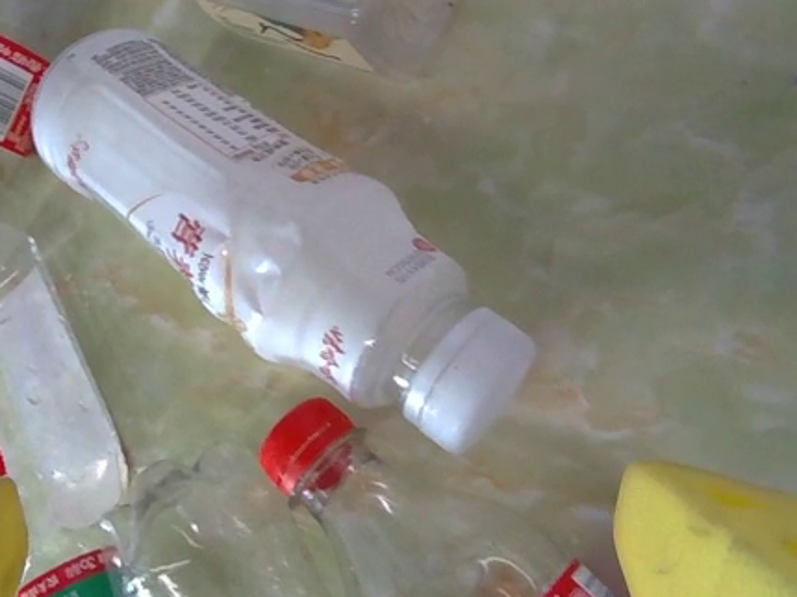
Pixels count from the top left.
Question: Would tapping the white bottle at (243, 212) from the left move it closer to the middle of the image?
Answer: Yes

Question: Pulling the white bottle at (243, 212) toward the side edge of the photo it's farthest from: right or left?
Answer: Right

